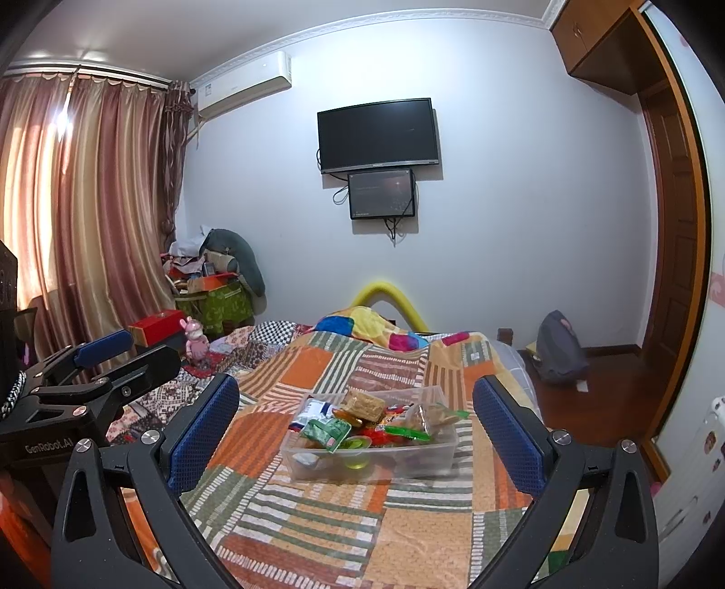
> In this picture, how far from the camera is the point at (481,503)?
28.1 centimeters
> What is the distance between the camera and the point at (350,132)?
150.0 centimeters
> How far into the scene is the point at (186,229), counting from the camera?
209.8 centimeters
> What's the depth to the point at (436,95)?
134.6 centimeters
